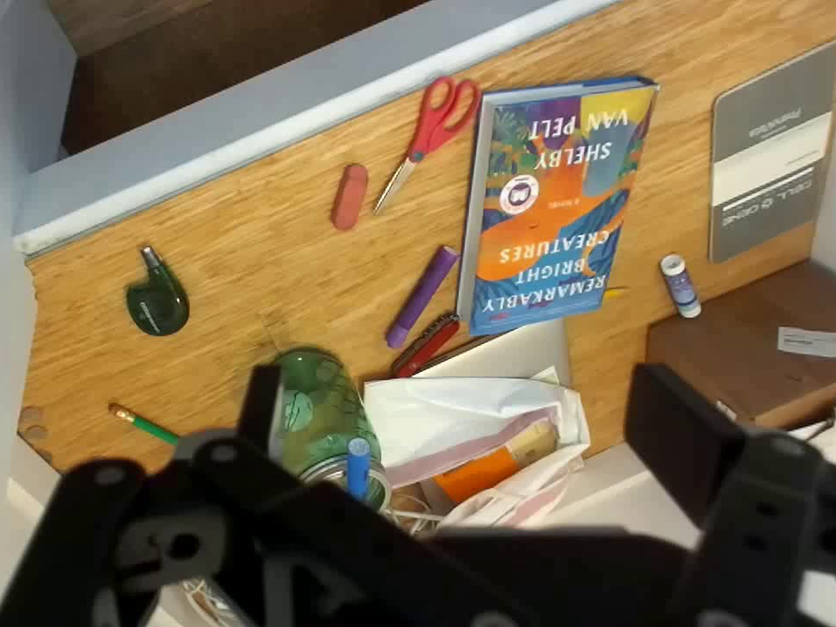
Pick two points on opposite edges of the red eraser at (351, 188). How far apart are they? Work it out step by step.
True span ≈ 5.9 cm
Edges: (340, 230), (359, 164)
Span in the image = sqrt((359 - 340)^2 + (230 - 164)^2) = 69 px
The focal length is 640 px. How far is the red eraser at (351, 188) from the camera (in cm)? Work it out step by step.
Distance = focal length * true span / span in the image = 640 * 5.9 / 69 = 54.7 cm
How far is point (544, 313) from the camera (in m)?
0.66
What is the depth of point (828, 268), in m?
0.76
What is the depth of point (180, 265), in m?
0.55
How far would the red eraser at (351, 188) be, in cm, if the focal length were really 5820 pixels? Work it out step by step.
Distance = focal length * true span / span in the image = 5820 * 5.9 / 69 = 497.7 cm
